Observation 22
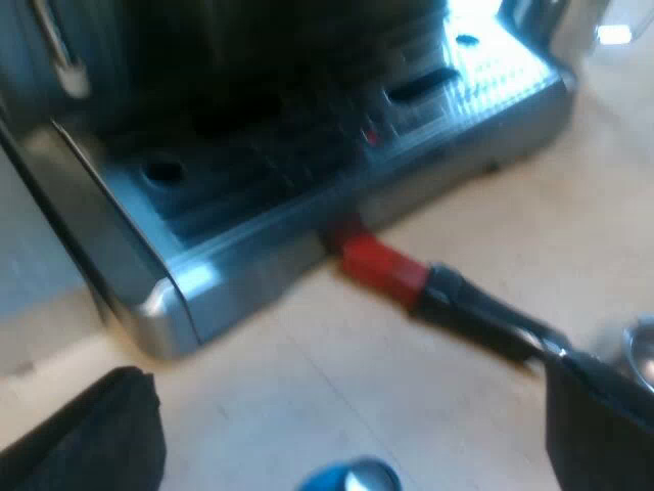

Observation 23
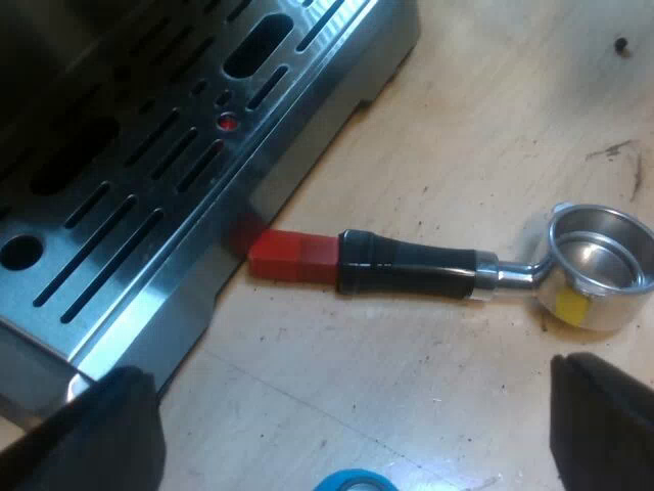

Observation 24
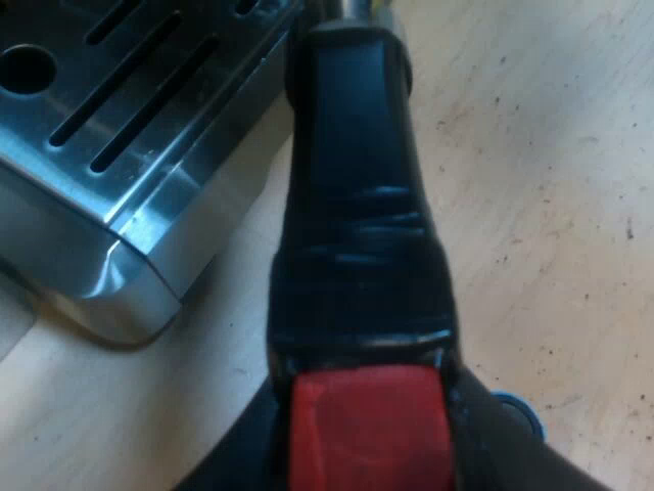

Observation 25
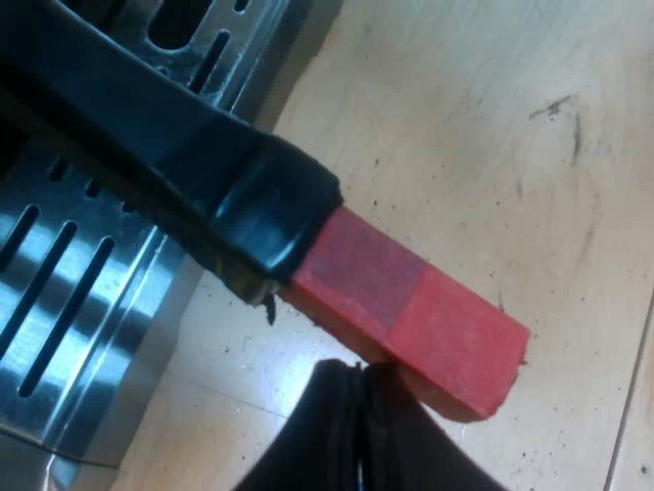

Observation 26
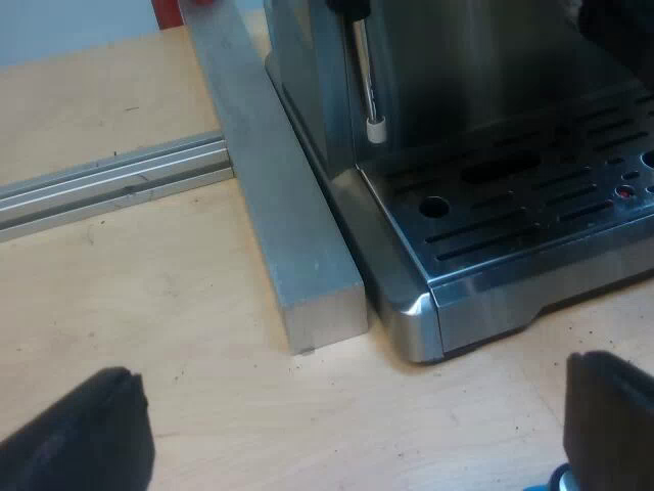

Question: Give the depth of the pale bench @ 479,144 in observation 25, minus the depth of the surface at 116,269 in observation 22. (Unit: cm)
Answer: 7.2 cm

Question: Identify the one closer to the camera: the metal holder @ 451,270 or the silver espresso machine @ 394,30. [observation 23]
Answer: The metal holder

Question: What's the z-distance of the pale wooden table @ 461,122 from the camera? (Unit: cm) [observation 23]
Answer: 39.8 cm

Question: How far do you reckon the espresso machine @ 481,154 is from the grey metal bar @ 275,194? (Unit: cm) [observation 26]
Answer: 14.2 cm

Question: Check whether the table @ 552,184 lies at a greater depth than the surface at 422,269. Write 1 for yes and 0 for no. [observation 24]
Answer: 1

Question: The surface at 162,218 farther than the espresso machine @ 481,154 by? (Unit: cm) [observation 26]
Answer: 7.0 cm

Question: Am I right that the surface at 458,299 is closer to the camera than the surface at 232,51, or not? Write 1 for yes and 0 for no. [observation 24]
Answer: 0

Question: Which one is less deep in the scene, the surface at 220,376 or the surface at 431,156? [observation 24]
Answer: The surface at 220,376

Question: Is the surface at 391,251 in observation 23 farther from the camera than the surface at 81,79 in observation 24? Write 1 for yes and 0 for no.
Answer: 1

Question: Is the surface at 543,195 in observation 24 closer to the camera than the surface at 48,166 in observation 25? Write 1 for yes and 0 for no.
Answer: 0

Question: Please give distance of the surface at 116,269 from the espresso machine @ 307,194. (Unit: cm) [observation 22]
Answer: 10.1 cm

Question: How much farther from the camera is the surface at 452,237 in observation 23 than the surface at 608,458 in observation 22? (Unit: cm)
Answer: 25.8 cm

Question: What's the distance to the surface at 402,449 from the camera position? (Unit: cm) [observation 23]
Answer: 29.6 cm

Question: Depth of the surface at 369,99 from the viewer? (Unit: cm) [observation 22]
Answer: 37.0 cm

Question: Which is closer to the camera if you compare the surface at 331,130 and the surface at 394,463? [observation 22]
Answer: The surface at 394,463

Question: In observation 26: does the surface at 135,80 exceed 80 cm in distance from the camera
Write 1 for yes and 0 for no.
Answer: 0

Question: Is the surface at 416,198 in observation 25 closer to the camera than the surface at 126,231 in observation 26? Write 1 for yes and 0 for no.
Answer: 1

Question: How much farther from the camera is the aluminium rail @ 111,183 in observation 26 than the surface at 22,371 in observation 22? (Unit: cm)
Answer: 18.3 cm

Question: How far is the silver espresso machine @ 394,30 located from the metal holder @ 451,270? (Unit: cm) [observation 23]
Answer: 16.3 cm

